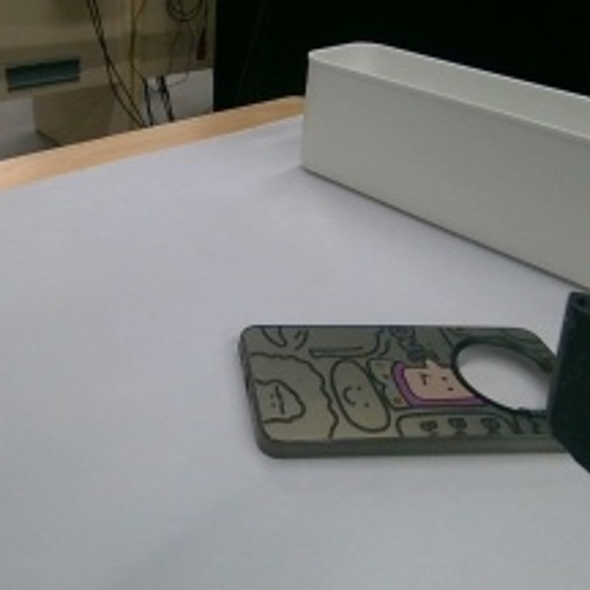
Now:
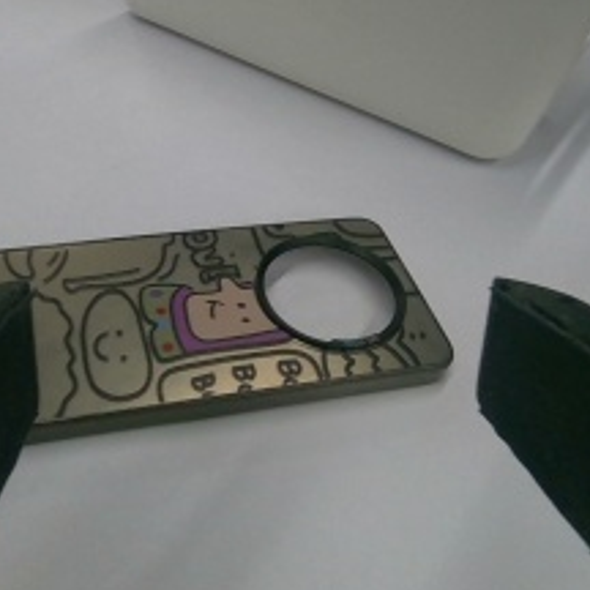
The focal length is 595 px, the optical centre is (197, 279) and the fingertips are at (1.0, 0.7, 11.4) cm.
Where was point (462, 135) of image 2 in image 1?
out of view
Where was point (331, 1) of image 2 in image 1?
[482, 169]
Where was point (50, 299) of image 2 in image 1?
[304, 361]
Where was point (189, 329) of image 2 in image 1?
[410, 390]
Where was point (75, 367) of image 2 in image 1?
[333, 407]
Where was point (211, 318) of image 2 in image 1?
[424, 385]
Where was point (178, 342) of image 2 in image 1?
[404, 398]
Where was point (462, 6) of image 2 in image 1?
out of view
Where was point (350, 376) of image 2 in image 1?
[537, 434]
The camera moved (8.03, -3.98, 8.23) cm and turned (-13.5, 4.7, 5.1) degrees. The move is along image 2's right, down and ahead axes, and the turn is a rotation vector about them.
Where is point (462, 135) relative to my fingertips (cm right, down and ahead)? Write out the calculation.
Match in image 1: out of view, so can't triangulate
Estimated depth: about 29.5 cm
Right of the camera: about 13.3 cm
Down from the camera: about -7.2 cm
Offset = (right, down, depth) - fingertips = (13.3, -7.2, 29.5) - (1.0, 0.7, 11.4) = (12.3, -7.9, 18.1) cm
Between the fingers? no
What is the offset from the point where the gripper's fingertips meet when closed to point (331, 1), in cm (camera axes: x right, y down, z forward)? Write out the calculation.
Match in image 1: (482, 169)
Lens distortion: small
With the camera's turn undone = (482, 169) rotated by (13.5, -4.7, -5.1) degrees = (426, -3)
Parallax in x = 426 - 331 = 95 px
Pixels from centre = 426 - 197 = 229 px
Depth = (focal length * move right - pixels from centre * move ahead) / parallax = (595 * 8.03 - 229 * 8.23) / 95 = (4777.85 - 1884.67) / 95 = 2893.18 / 95 = 30.5 cm
Right of the camera: about 6.9 cm
Down from the camera: about -14.4 cm
Offset = (right, down, depth) - fingertips = (6.9, -14.4, 30.5) - (1.0, 0.7, 11.4) = (5.9, -15.1, 19.1) cm
Between the fingers? no
